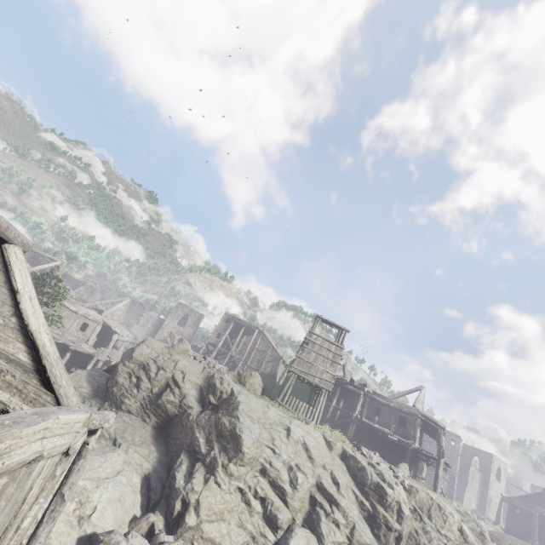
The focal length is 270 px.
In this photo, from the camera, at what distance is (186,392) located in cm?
1516

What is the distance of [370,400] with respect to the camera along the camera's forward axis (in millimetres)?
28000

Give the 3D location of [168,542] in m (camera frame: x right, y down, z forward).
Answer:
(-3.61, 9.32, 9.42)

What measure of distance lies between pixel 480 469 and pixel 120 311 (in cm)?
7619

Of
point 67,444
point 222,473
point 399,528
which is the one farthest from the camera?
point 399,528

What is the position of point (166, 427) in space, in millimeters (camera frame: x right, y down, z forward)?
(-5754, 8434, 14789)

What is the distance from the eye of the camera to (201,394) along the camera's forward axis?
15.7 meters

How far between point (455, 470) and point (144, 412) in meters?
55.5

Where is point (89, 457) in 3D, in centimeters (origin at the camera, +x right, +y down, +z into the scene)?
(-535, 542, 798)

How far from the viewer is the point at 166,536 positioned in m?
9.76

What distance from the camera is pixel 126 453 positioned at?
41.5 ft

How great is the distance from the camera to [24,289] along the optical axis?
711 cm

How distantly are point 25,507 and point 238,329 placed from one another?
4119cm

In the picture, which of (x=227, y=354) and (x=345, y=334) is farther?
(x=227, y=354)

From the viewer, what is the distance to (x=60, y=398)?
20.6 ft

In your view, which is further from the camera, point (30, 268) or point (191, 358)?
point (30, 268)

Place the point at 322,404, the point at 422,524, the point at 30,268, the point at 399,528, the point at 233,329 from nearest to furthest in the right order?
the point at 399,528, the point at 422,524, the point at 322,404, the point at 30,268, the point at 233,329

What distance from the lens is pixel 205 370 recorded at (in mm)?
17250

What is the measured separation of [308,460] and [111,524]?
28.1 ft

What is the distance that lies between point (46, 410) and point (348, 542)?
14.3 metres

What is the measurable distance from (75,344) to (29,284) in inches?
887

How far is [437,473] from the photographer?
823 inches

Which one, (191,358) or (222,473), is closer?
(222,473)
